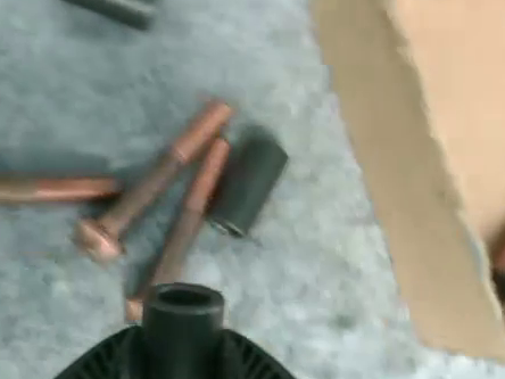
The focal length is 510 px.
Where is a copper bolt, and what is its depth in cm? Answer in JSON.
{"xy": [97, 236], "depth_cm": 17.3}
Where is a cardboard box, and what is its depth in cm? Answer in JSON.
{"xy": [440, 59], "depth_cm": 22.7}
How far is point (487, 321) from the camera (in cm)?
16.9
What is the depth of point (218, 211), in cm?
18.2
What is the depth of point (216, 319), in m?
0.117
